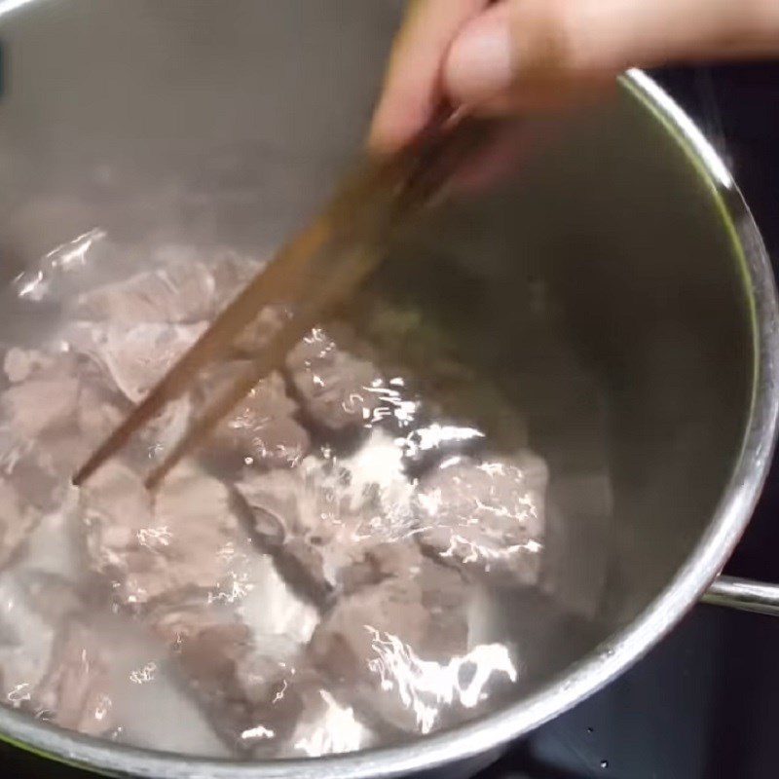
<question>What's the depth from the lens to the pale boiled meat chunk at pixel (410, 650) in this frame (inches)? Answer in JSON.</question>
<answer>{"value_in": 14.4}</answer>
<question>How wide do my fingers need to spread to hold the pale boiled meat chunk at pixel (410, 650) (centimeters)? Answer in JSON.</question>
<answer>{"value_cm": 4.0}</answer>
